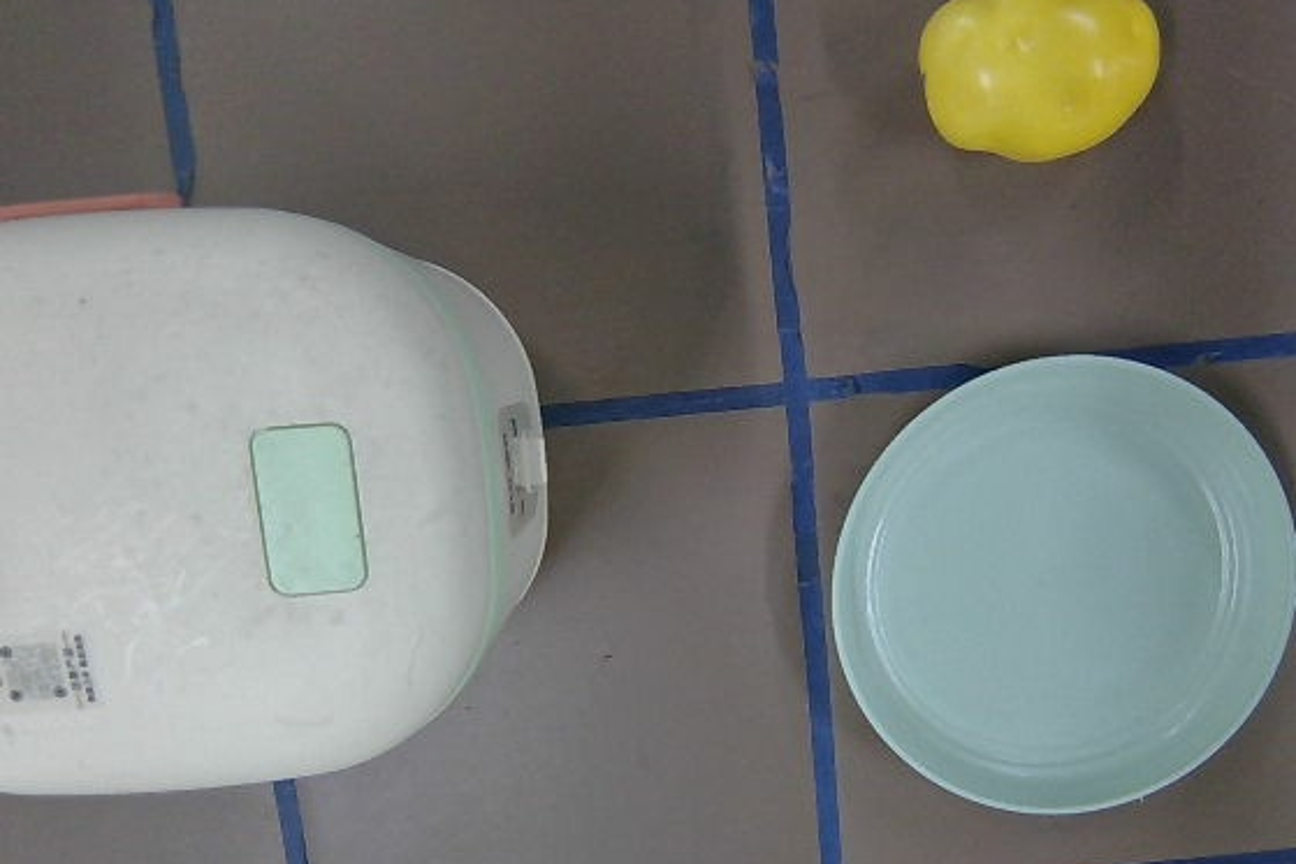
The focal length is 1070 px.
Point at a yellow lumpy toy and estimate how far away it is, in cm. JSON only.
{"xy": [1039, 63], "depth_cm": 40.2}
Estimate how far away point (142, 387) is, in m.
0.279
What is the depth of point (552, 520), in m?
0.475
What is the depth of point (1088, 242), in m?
0.459
